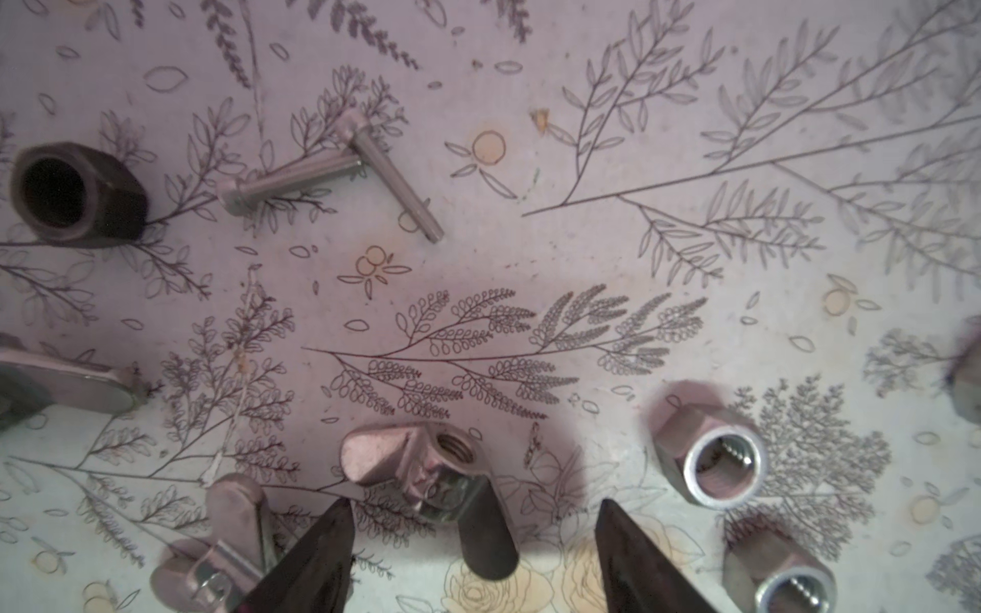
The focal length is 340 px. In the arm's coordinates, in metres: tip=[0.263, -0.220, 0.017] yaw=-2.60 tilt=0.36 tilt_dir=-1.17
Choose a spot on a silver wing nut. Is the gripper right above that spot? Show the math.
Silver wing nut: pixel (424, 467)
Spot straight below the gripper: (480, 512)
Error right in the image ~ -0.015 m
Error up in the image ~ 0.015 m
Image right, in the arm's axes = (cos(yaw), sin(yaw)) = (cos(-2.60), sin(-2.60)) = (-0.857, -0.516)
Image up, in the arm's axes = (-sin(yaw), cos(yaw)) = (0.516, -0.857)
Move = error right * image right + error up * image up = -0.015 * (-0.857, -0.516) + 0.015 * (0.516, -0.857) = (0.021, -0.005) m
Goal = tip + move = (0.263, -0.220) + (0.021, -0.005) = (0.284, -0.225) m
Distance to move = sqrt(0.021**2 + (-0.005)**2) = 0.022 m
Lined up (within 0.02 m)? 0.022 >= 0.02, so no
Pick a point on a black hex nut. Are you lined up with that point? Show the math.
Black hex nut: pixel (79, 194)
Spot straight below the gripper: (480, 512)
Error right in the image ~ -0.096 m
Error up in the image ~ 0.080 m
Image right, in the arm's axes = (cos(yaw), sin(yaw)) = (cos(-2.60), sin(-2.60)) = (-0.857, -0.516)
Image up, in the arm's axes = (-sin(yaw), cos(yaw)) = (0.516, -0.857)
Move = error right * image right + error up * image up = -0.096 * (-0.857, -0.516) + 0.080 * (0.516, -0.857) = (0.124, -0.019) m
Goal = tip + move = (0.263, -0.220) + (0.124, -0.019) = (0.387, -0.239) m
Distance to move = sqrt(0.124**2 + (-0.019)**2) = 0.125 m
Lined up (within 0.02 m)? 0.125 >= 0.02, so no
